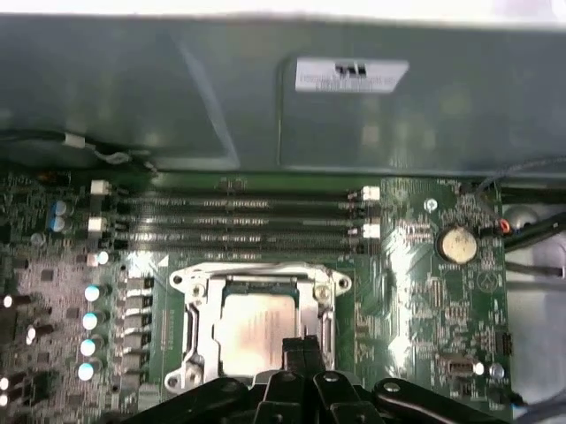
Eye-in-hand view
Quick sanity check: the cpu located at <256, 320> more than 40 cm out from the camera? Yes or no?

no

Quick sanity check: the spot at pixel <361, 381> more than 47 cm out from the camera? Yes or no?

no

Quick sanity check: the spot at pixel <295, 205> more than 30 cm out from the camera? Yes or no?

no

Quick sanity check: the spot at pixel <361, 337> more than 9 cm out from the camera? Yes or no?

yes

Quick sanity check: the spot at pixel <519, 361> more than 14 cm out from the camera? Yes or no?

yes

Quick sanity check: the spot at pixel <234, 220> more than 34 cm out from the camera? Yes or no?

no

